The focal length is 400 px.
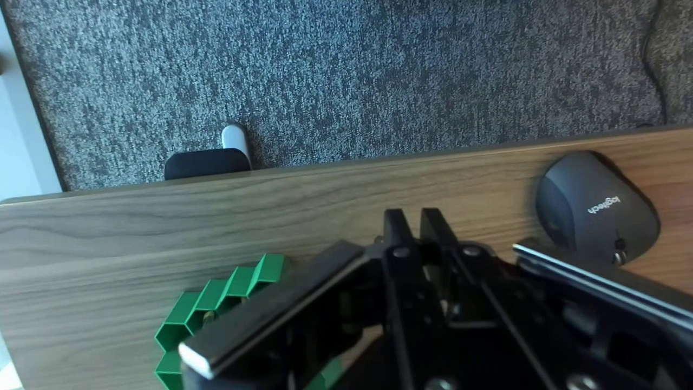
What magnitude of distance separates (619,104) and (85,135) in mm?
1347

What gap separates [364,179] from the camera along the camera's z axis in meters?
0.295

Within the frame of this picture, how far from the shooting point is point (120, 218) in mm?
295

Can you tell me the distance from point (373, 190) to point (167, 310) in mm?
191

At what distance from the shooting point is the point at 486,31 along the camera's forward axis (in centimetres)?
95.3

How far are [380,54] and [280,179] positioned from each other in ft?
2.475

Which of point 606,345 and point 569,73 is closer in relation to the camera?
point 606,345

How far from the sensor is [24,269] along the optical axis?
30.4 cm

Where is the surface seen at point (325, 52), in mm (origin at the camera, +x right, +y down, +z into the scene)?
(-49, -341, 953)

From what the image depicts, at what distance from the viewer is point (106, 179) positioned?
101.9cm

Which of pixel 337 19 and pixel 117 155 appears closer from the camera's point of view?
pixel 337 19

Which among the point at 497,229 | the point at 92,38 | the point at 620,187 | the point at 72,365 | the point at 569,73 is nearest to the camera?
the point at 620,187

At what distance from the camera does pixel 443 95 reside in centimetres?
99.4

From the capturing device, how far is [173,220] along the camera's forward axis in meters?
0.297

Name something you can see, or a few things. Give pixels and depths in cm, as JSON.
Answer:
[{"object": "mouse", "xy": [595, 208], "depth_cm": 27.0}, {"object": "tabletop", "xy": [136, 233], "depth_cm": 29.9}]

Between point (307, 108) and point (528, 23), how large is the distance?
0.569 metres

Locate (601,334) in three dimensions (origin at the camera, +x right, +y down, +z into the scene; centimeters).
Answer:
(6.7, 3.6, 10.4)

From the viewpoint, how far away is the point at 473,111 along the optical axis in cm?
100.9
